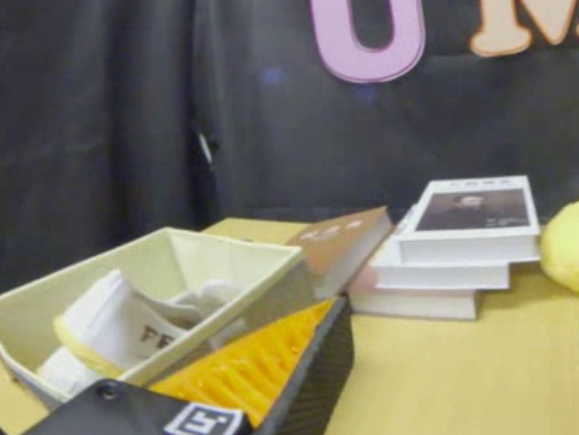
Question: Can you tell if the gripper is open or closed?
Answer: Not clearly from this view.

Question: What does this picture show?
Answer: A yellowish tabletop holds an open pale box with white shoe-like items inside, several books and a round yellow object, with a dark backdrop bearing colourful letters behind and part of a black and orange gripper in front.

Question: Any idea how far point <513, 336> is from the top book at <473, 210>? Reply in plain English.
Answer: The distance of point <513, 336> from the top book at <473, 210> is about 216 mm.

Question: Find the depth of the top book at <473, 210>. Reply in plain English.
Answer: The photo places the top book at <473, 210> at a depth of 596 mm.

Question: How far is point <542, 332> from where the picture was taken? Reply in plain English.
Answer: Relative to the camera, point <542, 332> sits at a depth of 454 mm.

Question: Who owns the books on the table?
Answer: I can't tell from the photo.

Question: Of point <436, 140> and point <268, 247>, which lies nearer to the camera? Reply in plain English.
Answer: Checking point <436, 140> against point <268, 247>, the one with less depth is point <268, 247>.

